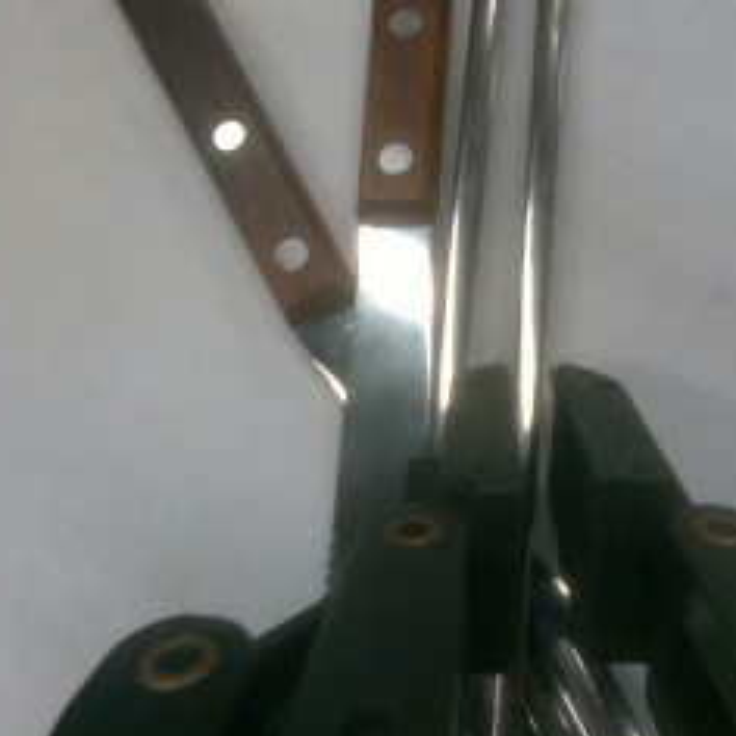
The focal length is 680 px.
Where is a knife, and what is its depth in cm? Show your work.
Position in the image: (269, 210)
Opposite edges: (226, 200), (292, 165)
Apparent size = √((292 − 226)² + (200 − 165)²) = 75 px
Actual size ≈ 1.3 cm
Depth = focal length × actual size ÷ apparent size = 680 × 1.3 ÷ 75 = 11.8 cm
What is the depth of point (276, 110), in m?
0.133
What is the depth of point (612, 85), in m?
0.128
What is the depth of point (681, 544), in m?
0.064
